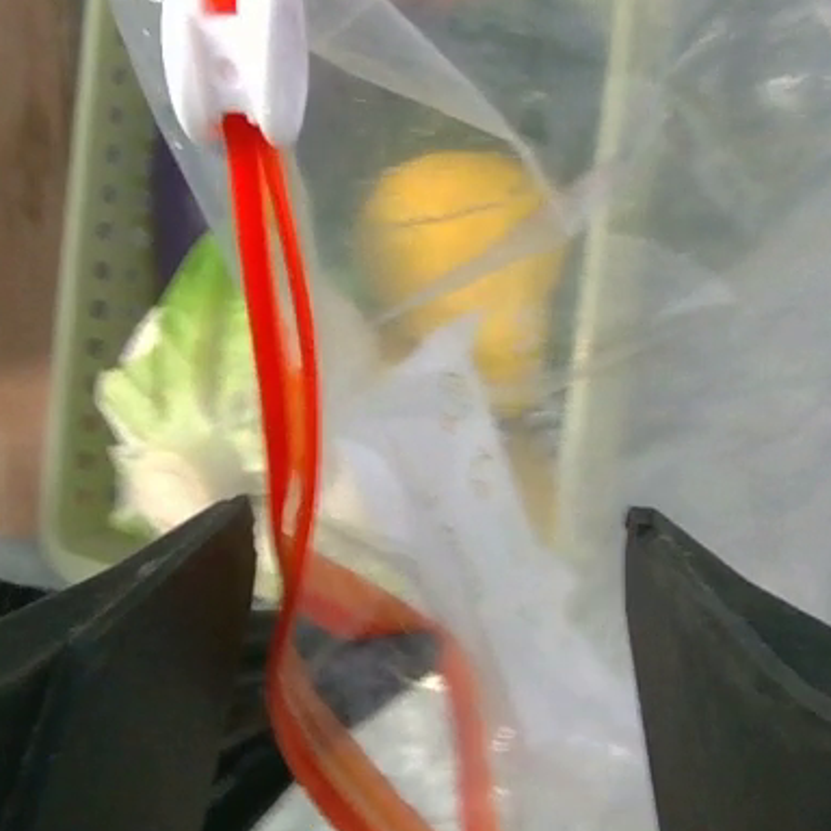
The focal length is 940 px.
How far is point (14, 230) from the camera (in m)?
0.466
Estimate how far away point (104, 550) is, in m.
0.364
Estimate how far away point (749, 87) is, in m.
0.328
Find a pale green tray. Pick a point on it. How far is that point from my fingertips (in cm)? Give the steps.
Where the fingertips would meet: at (433, 523), depth: about 14.9 cm
Pale green tray: at (104, 280), depth: about 36.3 cm
Ahead = object depth - fingertip depth = 36.3 - 14.9 = 21.4 cm
Right of the fingertips: about -13.6 cm
Down from the fingertips: about -6.7 cm
Straight-line distance = sqrt(ahead^2 + right^2 + down^2) = sqrt(21.4^2 + (-13.6)^2 + (-6.7)^2) = 26.2 cm
